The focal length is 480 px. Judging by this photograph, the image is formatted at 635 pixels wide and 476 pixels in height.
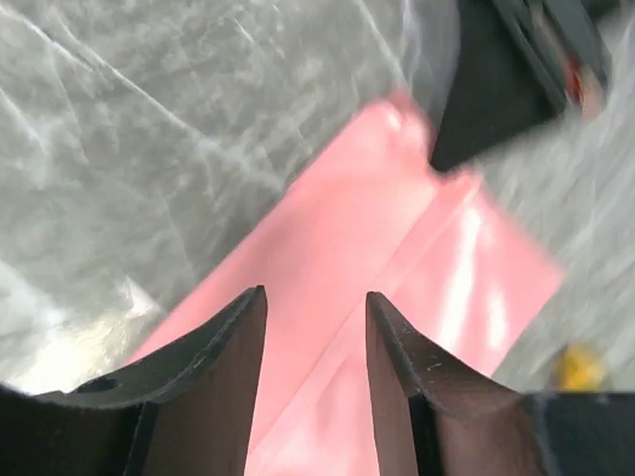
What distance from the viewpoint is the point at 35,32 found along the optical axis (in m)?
0.238

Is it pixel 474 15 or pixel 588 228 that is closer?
pixel 474 15

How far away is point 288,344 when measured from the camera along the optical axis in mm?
253

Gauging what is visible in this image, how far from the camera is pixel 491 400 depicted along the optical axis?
0.067m

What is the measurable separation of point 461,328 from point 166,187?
0.187 metres

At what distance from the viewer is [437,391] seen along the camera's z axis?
74 mm

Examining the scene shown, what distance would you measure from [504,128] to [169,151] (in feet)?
0.571

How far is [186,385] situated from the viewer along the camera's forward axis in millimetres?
77

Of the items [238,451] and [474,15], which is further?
[474,15]

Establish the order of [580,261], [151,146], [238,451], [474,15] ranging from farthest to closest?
[580,261] > [151,146] > [474,15] > [238,451]

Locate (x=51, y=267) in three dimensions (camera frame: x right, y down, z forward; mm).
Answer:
(-125, 14, 227)

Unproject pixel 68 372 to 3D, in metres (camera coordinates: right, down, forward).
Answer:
(-0.116, 0.063, 0.223)

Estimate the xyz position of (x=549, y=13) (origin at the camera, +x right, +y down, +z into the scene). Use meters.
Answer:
(0.100, -0.096, 0.200)

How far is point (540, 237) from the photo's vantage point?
0.308m

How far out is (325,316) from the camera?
0.261 m

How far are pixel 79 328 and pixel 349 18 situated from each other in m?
0.228

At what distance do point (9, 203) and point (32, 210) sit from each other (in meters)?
0.010

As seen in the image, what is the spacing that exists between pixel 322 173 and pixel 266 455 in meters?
0.154

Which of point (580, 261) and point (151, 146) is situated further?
point (580, 261)

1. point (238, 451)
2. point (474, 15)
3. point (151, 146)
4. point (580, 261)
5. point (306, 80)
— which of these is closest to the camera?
point (238, 451)

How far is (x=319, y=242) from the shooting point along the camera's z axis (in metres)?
0.265

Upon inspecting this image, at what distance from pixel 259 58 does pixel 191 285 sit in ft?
0.431

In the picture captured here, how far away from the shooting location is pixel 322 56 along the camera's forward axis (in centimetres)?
28.0
